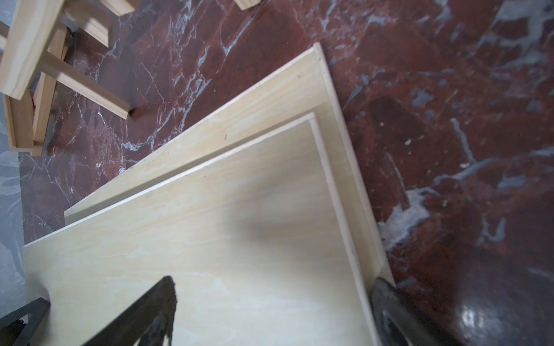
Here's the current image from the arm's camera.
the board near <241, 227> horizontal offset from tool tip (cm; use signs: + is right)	-2.1
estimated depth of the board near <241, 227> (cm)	13.4
